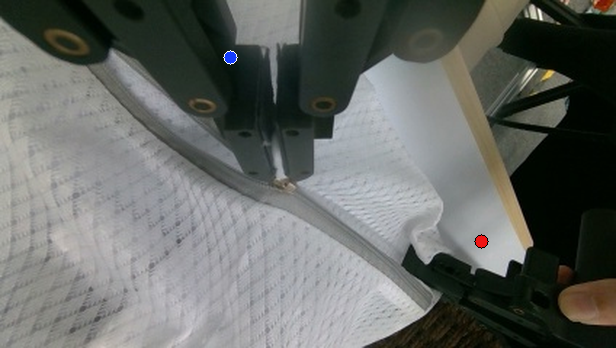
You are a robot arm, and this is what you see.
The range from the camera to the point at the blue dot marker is 8 cm.
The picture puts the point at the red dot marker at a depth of 34 cm.
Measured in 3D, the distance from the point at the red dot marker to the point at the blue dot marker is 35 cm.
